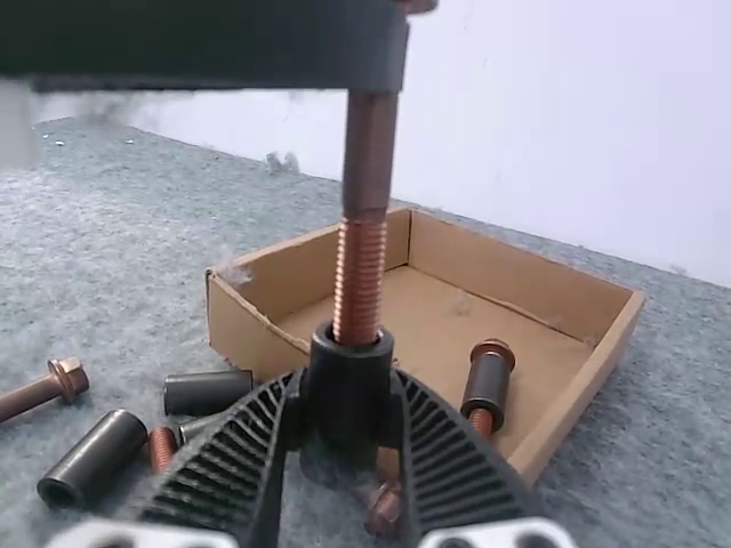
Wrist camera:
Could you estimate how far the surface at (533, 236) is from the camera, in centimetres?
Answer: 45.9 cm.
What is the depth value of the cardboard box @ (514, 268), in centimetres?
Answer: 31.2 cm.
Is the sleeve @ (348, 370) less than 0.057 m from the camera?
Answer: Nope.
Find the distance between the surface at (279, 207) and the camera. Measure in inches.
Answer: 18.1 in.
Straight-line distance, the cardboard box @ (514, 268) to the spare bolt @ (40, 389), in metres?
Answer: 0.251 m.
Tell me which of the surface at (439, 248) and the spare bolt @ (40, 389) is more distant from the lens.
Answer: The surface at (439, 248).
